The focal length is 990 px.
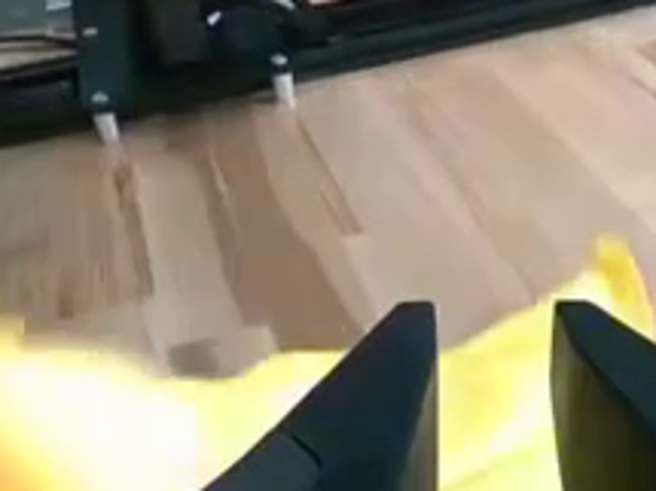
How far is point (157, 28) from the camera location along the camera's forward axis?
0.583 m

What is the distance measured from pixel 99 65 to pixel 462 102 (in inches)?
8.33

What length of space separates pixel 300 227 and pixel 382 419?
1.304 ft

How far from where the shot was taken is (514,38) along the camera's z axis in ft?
1.999

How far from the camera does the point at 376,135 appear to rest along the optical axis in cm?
53.4

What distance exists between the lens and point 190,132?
562mm

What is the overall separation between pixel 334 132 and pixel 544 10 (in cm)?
18.2

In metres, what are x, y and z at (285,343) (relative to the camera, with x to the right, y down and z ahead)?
(-0.016, 0.039, 0.407)

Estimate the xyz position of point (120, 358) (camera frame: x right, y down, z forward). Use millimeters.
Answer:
(-82, 45, 410)

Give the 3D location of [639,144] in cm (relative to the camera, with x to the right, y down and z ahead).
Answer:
(16.0, -5.2, 49.3)

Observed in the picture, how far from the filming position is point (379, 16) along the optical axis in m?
0.629

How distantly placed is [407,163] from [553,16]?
18.9 centimetres

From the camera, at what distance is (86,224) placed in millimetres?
500

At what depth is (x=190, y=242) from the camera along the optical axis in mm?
473

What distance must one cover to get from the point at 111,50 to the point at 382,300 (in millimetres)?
264

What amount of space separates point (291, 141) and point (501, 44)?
161mm

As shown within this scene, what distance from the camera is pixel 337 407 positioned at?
7.9 cm

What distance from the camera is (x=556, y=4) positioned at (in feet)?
2.051
